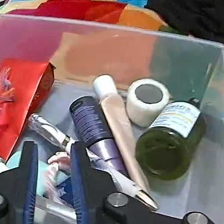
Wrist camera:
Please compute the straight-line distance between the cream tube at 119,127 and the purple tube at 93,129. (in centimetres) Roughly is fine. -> Close to 2 centimetres.
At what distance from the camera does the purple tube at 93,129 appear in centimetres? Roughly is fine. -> Looks like 20 centimetres.
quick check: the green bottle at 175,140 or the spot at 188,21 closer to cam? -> The green bottle at 175,140, it seems.
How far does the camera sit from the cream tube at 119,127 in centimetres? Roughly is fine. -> Around 20 centimetres.
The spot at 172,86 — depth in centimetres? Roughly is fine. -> Depth: 24 centimetres.
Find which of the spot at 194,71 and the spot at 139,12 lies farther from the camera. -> The spot at 139,12 is deeper.
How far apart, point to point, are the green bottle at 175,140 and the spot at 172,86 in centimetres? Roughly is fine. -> I'd say 9 centimetres.
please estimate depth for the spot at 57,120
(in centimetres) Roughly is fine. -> Around 24 centimetres.
